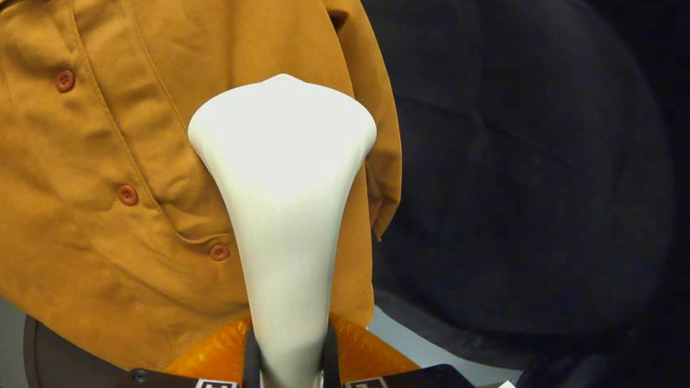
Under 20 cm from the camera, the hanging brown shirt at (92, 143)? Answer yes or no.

yes

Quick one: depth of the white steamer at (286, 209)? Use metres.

roughly 0.100 m

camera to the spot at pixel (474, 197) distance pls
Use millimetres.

roughly 587 mm

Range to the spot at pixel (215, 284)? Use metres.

roughly 0.180 m

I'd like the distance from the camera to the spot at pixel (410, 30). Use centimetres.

roughly 50.0 cm

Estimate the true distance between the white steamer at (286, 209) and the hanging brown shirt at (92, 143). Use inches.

roughly 5.4 in

